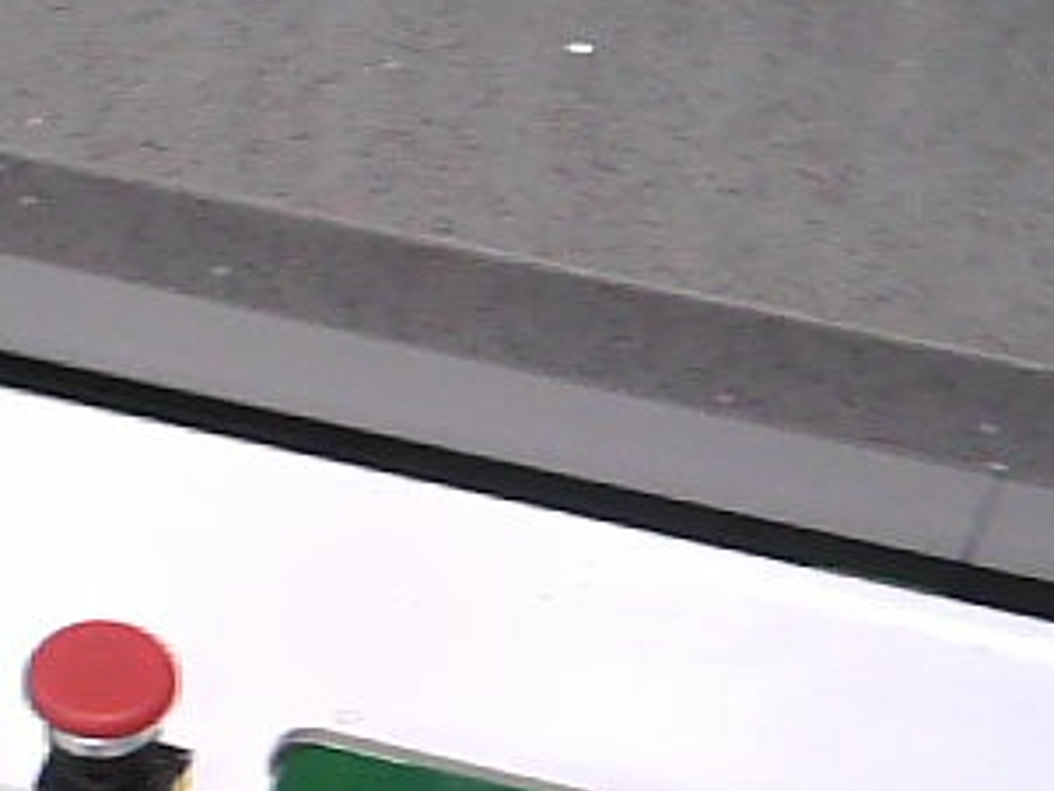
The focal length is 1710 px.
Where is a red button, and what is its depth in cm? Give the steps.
Position in the image: (99, 677)
Opposite edges: (29, 679), (176, 679)
Size in pixels = 176 - 29 = 147 px
Real size ~ 3.5 cm
Depth = focal length * real size / size in pixels = 1710 * 3.5 / 147 = 40.7 cm
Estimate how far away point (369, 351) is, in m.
0.57
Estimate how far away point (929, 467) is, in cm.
54.8
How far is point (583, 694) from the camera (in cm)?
52.6
